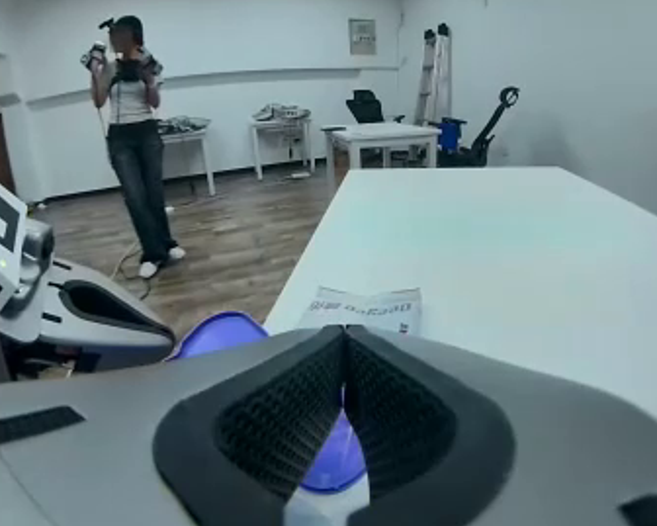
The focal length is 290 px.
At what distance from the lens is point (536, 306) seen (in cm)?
28.6

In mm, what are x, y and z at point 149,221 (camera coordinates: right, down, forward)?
(-1162, -214, 1762)

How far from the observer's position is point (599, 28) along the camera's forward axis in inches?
50.29

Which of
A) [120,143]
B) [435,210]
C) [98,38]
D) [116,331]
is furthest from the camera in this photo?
[98,38]

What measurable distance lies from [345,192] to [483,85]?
3.14 m

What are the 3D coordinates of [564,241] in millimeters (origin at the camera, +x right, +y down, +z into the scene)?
(363, -13, 384)

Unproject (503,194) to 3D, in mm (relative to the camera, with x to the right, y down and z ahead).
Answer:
(388, -134, 576)

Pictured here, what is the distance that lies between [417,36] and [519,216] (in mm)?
4247

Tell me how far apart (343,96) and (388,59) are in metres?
0.98

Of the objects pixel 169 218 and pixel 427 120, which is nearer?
pixel 169 218

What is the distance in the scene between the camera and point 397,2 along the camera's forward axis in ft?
10.66

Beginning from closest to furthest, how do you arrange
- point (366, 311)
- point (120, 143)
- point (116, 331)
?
point (116, 331) → point (366, 311) → point (120, 143)

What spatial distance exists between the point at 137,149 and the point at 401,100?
3914mm

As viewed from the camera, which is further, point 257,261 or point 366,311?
point 257,261

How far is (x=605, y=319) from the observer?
0.24 meters

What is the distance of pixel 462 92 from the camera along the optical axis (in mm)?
2938

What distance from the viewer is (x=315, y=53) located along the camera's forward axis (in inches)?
132.89

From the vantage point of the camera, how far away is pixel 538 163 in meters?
2.37

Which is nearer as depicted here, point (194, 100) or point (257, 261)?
point (257, 261)

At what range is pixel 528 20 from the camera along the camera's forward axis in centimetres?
178.4

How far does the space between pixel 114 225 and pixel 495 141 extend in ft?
13.50

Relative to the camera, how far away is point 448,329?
282mm

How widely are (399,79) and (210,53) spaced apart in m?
2.90
